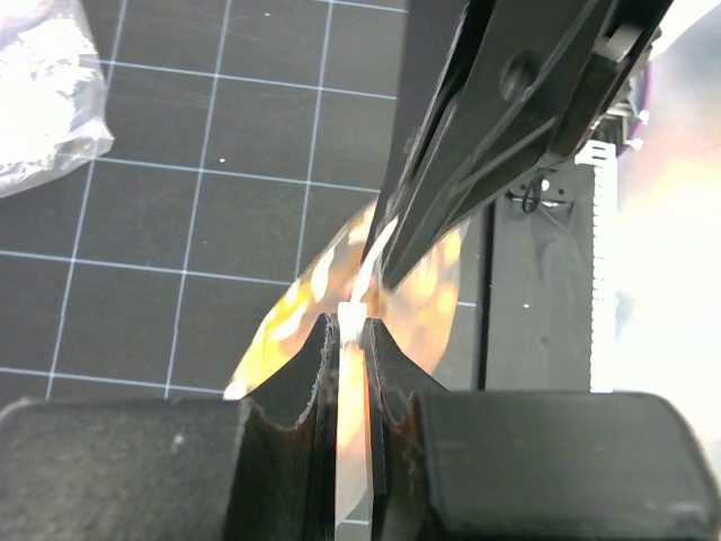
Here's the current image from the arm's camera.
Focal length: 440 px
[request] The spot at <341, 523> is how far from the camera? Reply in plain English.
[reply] Roughly 15.9 inches.
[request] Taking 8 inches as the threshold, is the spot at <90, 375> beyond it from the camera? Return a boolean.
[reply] true
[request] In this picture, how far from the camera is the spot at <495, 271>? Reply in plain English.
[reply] Its depth is about 17.5 inches.
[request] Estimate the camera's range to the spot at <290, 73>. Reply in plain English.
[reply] About 18.2 inches from the camera.
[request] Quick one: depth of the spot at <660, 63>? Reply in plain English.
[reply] It's 19.2 inches away.
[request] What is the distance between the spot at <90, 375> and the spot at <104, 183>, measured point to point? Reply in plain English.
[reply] My estimate is 7.4 inches.
